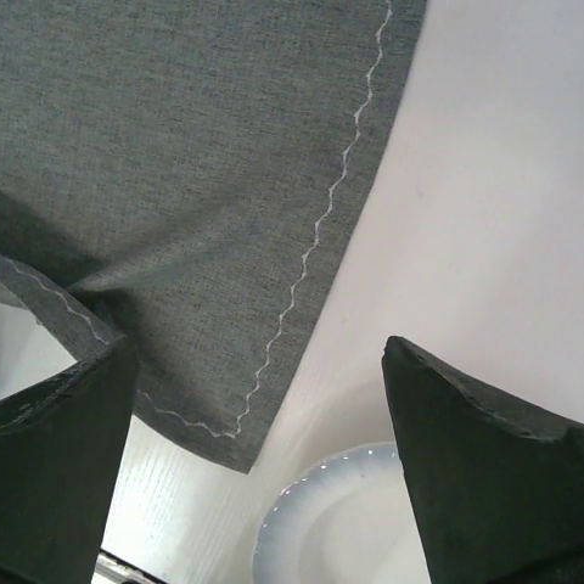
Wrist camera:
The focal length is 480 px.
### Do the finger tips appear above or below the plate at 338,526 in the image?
above

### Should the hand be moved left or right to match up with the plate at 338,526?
right

